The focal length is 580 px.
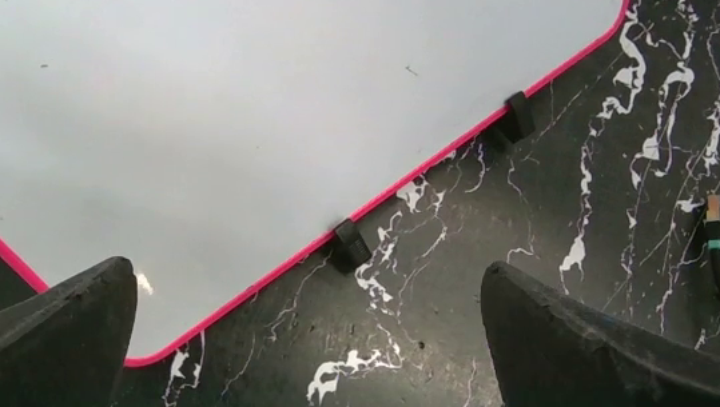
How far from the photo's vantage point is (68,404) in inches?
4.15

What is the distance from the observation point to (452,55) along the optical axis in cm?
35.1

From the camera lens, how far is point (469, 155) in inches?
16.70

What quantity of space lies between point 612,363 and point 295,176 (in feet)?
0.838

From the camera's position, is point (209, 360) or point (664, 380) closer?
point (664, 380)

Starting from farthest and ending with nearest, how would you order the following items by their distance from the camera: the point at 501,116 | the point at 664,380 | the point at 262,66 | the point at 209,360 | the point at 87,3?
1. the point at 501,116
2. the point at 209,360
3. the point at 262,66
4. the point at 87,3
5. the point at 664,380

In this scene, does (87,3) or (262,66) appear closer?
(87,3)

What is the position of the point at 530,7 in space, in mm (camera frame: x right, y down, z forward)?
(106, -122, 368)

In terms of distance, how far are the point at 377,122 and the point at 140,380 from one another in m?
0.213

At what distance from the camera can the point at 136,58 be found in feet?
0.817

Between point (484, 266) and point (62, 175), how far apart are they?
0.270 m

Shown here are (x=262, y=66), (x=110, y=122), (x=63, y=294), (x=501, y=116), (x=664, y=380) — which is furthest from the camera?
(x=501, y=116)

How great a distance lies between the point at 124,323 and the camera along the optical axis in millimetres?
140

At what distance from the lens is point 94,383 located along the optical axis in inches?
4.67

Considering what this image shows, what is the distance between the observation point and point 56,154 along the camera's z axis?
0.816 feet

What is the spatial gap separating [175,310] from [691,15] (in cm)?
47.0

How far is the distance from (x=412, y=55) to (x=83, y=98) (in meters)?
0.180

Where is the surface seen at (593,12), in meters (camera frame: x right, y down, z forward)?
(0.158, -0.130, 0.404)

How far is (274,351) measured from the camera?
0.361 meters

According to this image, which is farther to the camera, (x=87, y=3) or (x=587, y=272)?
(x=587, y=272)

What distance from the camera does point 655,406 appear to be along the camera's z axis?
77 millimetres

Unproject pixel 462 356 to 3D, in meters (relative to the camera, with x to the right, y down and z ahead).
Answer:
(0.066, 0.099, 0.379)
